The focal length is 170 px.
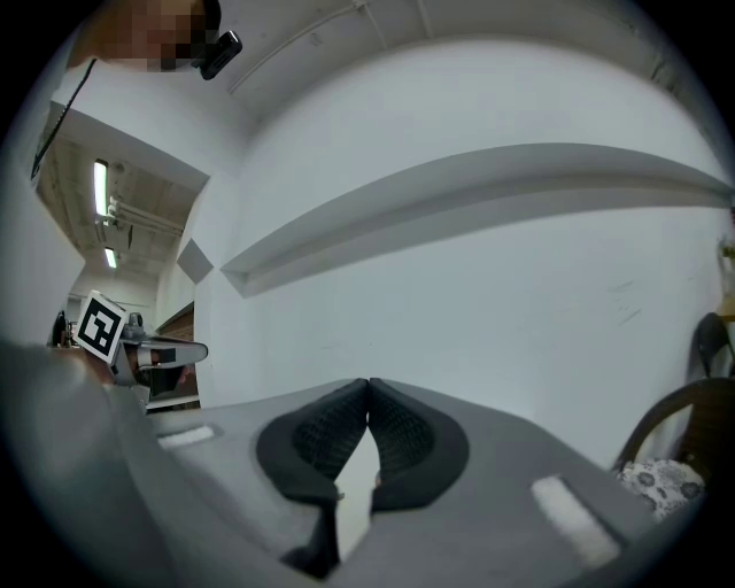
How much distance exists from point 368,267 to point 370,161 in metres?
0.339

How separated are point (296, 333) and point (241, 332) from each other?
1.434 ft

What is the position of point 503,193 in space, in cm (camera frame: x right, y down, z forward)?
(44.4, -32.7, 44.2)

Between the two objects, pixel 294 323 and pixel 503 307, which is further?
pixel 294 323

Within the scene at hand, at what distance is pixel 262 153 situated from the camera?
0.830m

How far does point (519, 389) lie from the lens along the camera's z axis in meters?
0.350

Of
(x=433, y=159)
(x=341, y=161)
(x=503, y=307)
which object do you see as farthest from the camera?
(x=341, y=161)

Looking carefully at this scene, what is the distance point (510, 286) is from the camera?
16.05 inches

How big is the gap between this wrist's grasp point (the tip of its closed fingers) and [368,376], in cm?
47.7

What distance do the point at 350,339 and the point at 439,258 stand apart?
387 millimetres

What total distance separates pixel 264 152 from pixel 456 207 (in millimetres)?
1168

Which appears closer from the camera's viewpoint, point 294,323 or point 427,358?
point 427,358

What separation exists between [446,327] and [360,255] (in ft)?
1.228

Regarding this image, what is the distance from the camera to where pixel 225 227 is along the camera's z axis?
82.3 cm

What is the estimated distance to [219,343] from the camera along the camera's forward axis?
70.2 centimetres

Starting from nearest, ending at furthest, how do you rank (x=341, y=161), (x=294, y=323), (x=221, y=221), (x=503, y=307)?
1. (x=503, y=307)
2. (x=341, y=161)
3. (x=294, y=323)
4. (x=221, y=221)

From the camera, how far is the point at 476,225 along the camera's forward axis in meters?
0.470

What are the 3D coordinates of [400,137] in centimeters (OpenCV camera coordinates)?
(9.5, -47.7, 42.4)

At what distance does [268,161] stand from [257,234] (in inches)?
20.44

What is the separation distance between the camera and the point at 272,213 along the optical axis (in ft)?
1.996

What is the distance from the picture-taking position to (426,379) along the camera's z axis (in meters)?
0.459

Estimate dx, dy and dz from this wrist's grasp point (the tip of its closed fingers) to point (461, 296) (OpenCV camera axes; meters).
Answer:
(0.269, -0.040, 0.354)

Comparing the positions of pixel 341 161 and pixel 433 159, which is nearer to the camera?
pixel 433 159

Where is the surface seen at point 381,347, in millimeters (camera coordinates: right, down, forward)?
(40, 173, 528)

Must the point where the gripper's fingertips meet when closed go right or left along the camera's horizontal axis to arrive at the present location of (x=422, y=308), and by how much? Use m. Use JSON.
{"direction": "right", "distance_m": 0.164}

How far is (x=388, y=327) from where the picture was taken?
53.0cm

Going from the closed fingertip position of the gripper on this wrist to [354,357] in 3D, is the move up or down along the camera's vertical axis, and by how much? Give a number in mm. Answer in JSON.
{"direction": "down", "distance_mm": 167}
